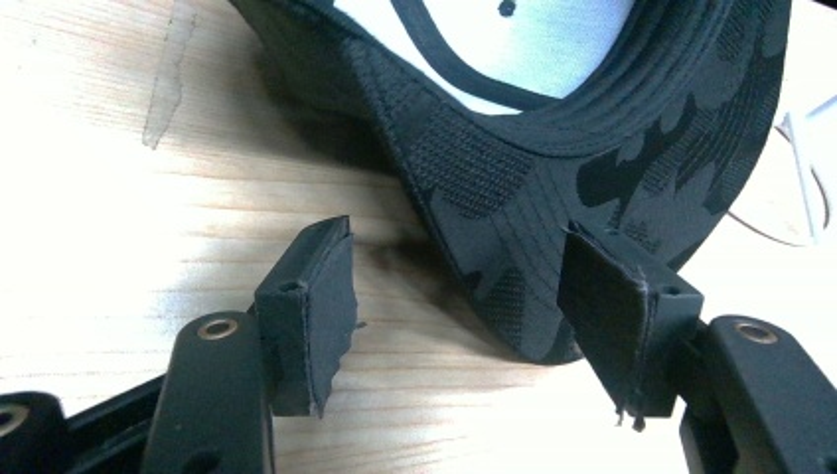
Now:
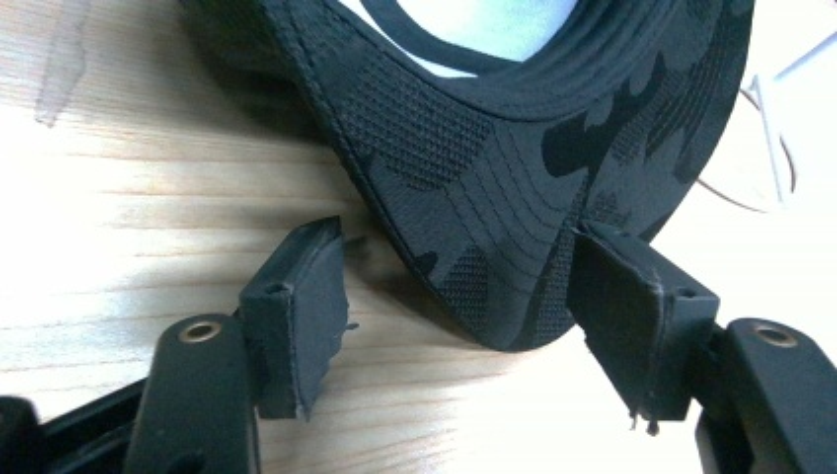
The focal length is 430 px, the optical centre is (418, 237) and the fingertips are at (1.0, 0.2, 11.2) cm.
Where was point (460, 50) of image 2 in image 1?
[502, 85]
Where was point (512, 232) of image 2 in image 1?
[547, 255]
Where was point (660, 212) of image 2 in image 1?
[689, 241]
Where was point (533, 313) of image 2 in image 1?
[566, 329]
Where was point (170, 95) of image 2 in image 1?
[249, 123]
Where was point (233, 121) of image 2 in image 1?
[300, 147]
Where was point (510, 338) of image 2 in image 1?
[543, 352]
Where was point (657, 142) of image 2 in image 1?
[687, 176]
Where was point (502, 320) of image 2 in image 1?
[536, 335]
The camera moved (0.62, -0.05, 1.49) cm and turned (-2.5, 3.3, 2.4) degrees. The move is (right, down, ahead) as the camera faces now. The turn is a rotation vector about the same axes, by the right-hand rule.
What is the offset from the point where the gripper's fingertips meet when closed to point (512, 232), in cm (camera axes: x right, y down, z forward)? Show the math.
Match in image 1: (547, 255)
Lens distortion: small
Corrected for the turn = (547, 255) rotated by (2.5, -3.3, -2.4) degrees = (521, 231)
Parallax in x = 521 - 512 = 9 px, too small to triangulate
Estimated depth ≈ 12.1 cm
Right of the camera = (x - centre x) · depth / focal length = (512 - 418) · 12.1 / 430 = 2.6 cm
Down from the camera = (y - centre y) · depth / focal length = (232 - 237) · 12.1 / 430 = -0.1 cm
Offset = (right, down, depth) - fingertips = (2.6, -0.1, 12.1) - (1.0, 0.2, 11.2) = (1.6, -0.3, 0.9) cm
Between the fingers? maybe
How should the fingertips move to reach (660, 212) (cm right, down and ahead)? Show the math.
Match in image 1: (689, 241)
Lens distortion: small
Corrected for the turn = (689, 241) rotated by (2.5, -3.3, -2.4) degrees = (655, 212)
Parallax in x = 655 - 660 = -5 px, too small to triangulate
Estimated depth ≈ 16.3 cm
Right of the camera = (x - centre x) · depth / focal length = (660 - 418) · 16.3 / 430 = 9.2 cm
Down from the camera = (y - centre y) · depth / focal length = (212 - 237) · 16.3 / 430 = -0.9 cm
Offset = (right, down, depth) - fingertips = (9.2, -0.9, 16.3) - (1.0, 0.2, 11.2) = (8.2, -1.1, 5.1) cm
Between the fingers? no
